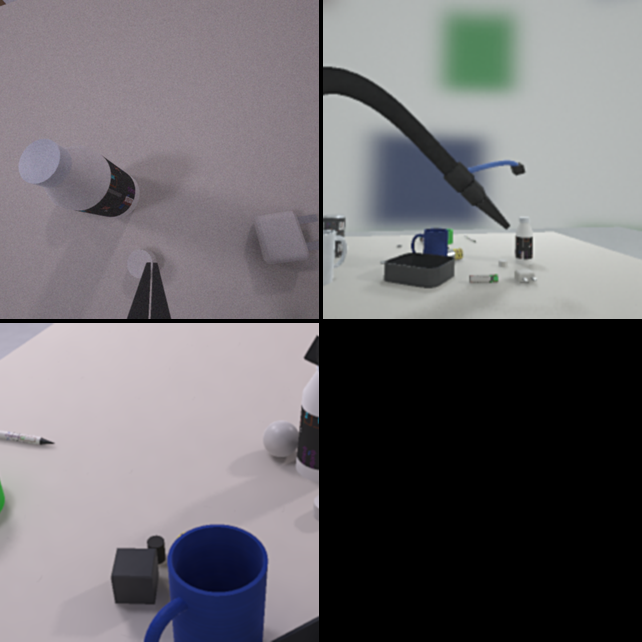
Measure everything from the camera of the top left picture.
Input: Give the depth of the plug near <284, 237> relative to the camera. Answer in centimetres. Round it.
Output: 20 centimetres or so.
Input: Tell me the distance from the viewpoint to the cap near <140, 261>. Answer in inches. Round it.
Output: About 9 inches.
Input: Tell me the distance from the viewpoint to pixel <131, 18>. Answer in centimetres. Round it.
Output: 35 centimetres or so.
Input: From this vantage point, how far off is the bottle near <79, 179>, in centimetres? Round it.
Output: 17 centimetres from the camera.
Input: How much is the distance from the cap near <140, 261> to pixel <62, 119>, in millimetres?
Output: Somewhere around 212 millimetres.
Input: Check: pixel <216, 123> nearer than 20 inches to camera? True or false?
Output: True
